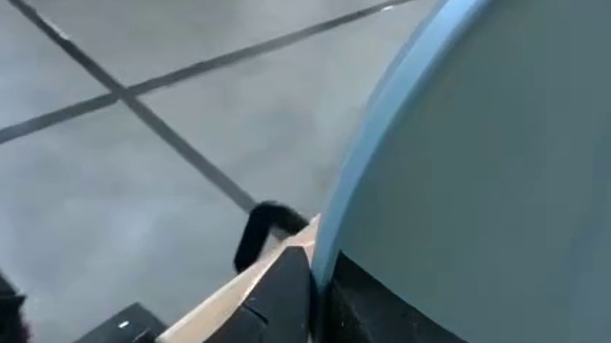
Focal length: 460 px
| camera range to the point at (371, 45) (feet) | 10.0 |
| camera range to the point at (26, 186) (feet) | 5.0 |
| the point at (22, 130)-the point at (309, 146) closer to camera | point at (22, 130) |
| sensor-to-point at (448, 216) distance (feet) | 0.4 |
| Euclidean distance the point at (372, 39) to the point at (309, 146) (feet) | 4.3 |
| the point at (42, 337) distance from viewpoint (feet) | 3.9 |
